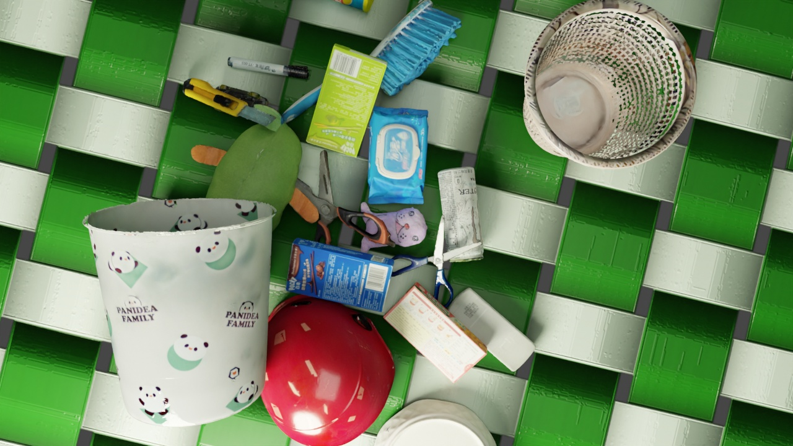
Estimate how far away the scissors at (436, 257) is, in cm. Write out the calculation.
Edge pixels: (481, 242), (444, 306)
Real size across the view ≈ 11.5 cm
Size in the image = √((481 - 444)² + (306 - 242)²) = 74 px
Focal length ≈ 570 px
Depth = focal length · real size / size in the image = 570 · 11.5 / 74 = 88.6 cm
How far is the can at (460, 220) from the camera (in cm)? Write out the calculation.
Edge pixels: (455, 167), (465, 261)
Real size across the view ≈ 14.9 cm
Size in the image = √((465 - 455)² + (261 - 167)²) = 95 px
Depth = focal length · real size / size in the image = 570 · 14.9 / 95 = 89.4 cm
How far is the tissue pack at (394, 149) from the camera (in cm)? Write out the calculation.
Edge pixels: (398, 108), (396, 203)
Real size across the view ≈ 15.1 cm
Size in the image = √((398 - 396)² + (203 - 108)²) = 95 px
Depth = focal length · real size / size in the image = 570 · 15.1 / 95 = 90.6 cm
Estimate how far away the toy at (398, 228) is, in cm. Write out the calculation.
Edge pixels: (365, 226), (427, 226)
Real size across the view ≈ 9.8 cm
Size in the image = 427 - 365 = 62 px
Depth = focal length · real size / size in the image = 570 · 9.8 / 62 = 90.1 cm
